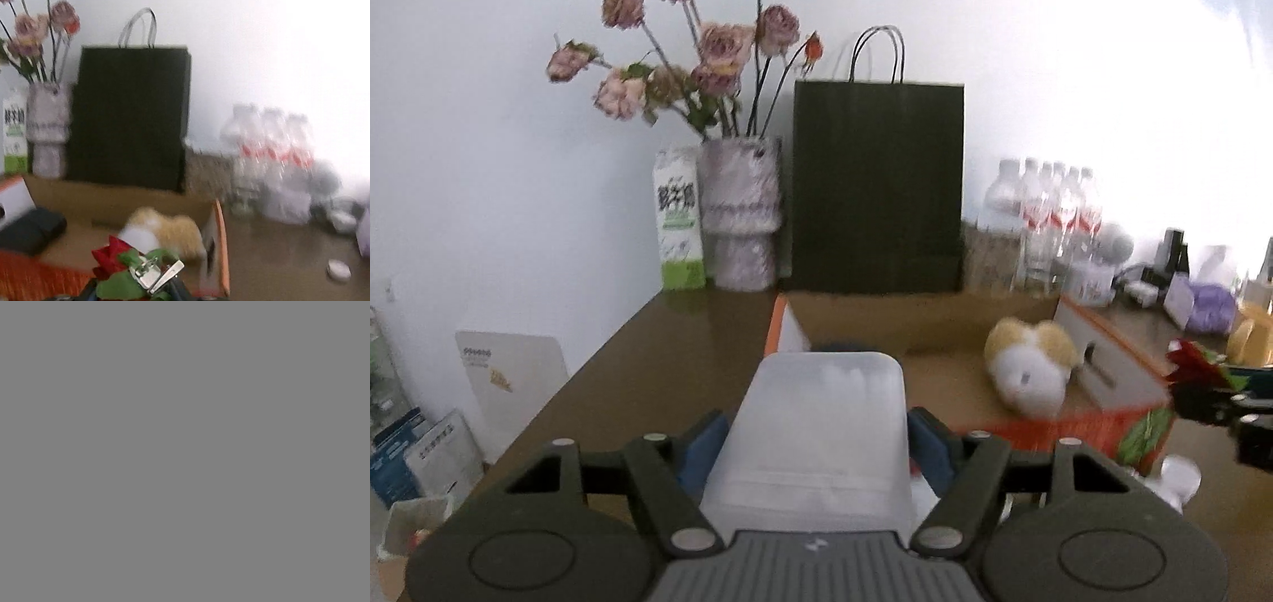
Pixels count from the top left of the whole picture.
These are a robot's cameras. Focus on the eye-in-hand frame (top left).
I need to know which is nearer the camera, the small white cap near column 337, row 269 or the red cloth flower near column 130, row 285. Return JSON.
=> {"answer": "red cloth flower"}
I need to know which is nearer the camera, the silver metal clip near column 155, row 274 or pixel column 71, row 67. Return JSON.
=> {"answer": "silver metal clip near column 155, row 274"}
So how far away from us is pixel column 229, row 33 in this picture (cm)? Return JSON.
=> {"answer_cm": 68.3}
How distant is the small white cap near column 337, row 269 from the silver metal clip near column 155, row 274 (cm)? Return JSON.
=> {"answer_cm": 40.3}
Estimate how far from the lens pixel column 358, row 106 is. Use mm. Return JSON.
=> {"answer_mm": 666}
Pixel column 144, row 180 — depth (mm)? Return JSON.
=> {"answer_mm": 639}
